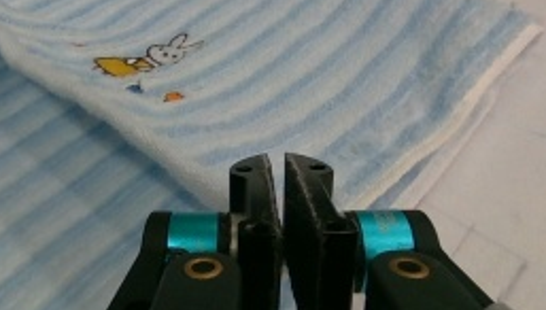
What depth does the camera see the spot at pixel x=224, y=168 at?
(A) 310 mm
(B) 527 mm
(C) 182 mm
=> C
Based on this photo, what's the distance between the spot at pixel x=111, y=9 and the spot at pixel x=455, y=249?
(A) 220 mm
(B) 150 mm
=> A
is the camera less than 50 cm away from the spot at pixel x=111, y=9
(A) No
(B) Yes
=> B
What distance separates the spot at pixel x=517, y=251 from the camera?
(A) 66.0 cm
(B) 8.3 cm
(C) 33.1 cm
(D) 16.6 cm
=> D
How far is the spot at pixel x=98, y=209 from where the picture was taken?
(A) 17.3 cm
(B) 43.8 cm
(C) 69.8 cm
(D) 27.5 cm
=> A
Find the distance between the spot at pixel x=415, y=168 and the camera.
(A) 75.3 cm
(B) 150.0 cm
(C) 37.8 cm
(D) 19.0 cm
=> D
